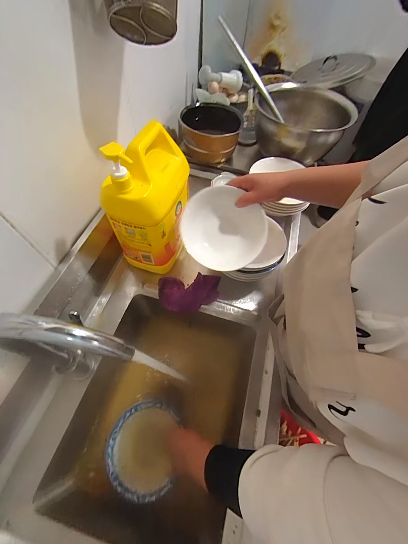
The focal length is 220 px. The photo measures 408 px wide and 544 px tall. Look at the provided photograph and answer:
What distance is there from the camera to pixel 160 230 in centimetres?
44.0

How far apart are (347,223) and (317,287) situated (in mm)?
77

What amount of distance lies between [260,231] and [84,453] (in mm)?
638

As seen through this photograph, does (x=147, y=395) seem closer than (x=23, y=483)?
No

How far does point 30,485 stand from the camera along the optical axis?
15.05 inches

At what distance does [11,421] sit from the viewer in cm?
42.6

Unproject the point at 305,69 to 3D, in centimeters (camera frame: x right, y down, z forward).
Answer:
(59.4, -118.5, 131.3)

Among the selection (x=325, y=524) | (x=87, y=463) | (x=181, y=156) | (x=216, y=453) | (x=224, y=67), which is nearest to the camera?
(x=325, y=524)

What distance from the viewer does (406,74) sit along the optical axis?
3.375 ft

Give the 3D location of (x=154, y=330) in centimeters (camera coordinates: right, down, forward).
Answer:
(-14.1, 16.6, 63.8)

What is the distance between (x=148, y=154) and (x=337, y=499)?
0.498 metres

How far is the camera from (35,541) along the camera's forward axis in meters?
0.339

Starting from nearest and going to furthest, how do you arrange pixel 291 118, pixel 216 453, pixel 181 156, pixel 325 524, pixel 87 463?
pixel 325 524
pixel 216 453
pixel 181 156
pixel 87 463
pixel 291 118

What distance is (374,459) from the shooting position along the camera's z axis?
0.584 feet

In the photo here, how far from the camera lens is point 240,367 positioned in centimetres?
61.2

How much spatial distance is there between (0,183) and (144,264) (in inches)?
11.29

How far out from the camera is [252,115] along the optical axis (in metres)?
0.832

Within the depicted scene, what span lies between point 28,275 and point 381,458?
0.510 meters

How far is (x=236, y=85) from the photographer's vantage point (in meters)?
0.907

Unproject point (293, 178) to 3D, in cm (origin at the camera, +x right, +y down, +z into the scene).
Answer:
(16.6, -17.3, 41.6)

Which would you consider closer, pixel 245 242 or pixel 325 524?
pixel 325 524

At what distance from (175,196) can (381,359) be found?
0.400m

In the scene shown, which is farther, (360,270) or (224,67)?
(224,67)
